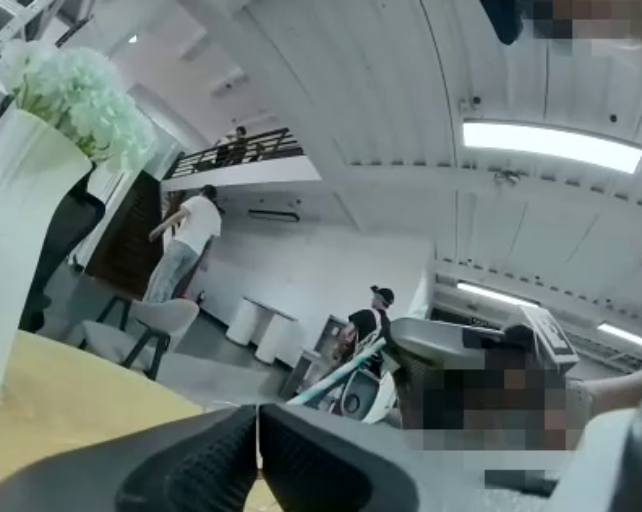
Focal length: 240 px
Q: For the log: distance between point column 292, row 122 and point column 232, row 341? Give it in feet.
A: About 10.6 feet
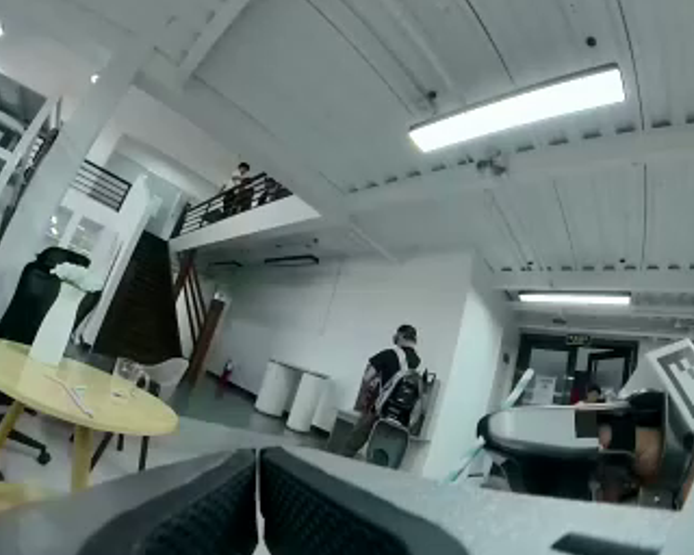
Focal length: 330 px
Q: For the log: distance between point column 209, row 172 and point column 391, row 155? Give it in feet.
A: About 21.5 feet
